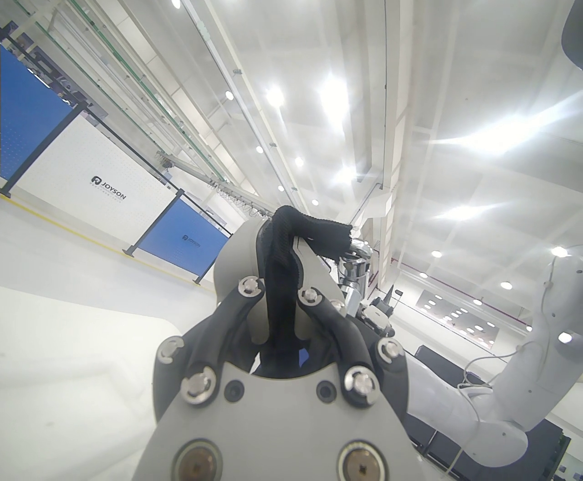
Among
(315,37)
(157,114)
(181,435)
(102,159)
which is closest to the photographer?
(181,435)

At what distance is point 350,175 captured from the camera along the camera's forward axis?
4.409 m

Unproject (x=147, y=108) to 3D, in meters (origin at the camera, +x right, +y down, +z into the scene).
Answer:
(-3.290, -3.192, 5.068)

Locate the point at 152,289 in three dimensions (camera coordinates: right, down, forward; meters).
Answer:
(-1.558, 0.589, 2.558)

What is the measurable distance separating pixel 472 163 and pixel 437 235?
1.872 meters

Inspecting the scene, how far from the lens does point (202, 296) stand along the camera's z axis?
3595mm

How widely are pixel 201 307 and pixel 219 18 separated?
4.533 m

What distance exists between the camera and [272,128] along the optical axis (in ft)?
14.838

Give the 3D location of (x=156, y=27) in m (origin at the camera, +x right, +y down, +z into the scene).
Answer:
(-2.444, -4.110, 3.836)

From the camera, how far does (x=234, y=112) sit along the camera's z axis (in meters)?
4.776

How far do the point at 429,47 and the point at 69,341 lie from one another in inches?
148.46

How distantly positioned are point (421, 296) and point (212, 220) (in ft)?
19.970

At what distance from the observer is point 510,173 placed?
2.785m

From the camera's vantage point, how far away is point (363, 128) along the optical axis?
3.582m

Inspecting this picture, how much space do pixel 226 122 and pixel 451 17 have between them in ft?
14.968

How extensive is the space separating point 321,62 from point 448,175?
262.4 centimetres

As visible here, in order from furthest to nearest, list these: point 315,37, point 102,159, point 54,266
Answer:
1. point 315,37
2. point 102,159
3. point 54,266

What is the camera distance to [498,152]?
2708mm

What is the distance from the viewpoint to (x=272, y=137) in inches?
171.84

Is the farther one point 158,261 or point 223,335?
point 158,261

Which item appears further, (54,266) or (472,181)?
(472,181)

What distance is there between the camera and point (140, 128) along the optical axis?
5.273 metres
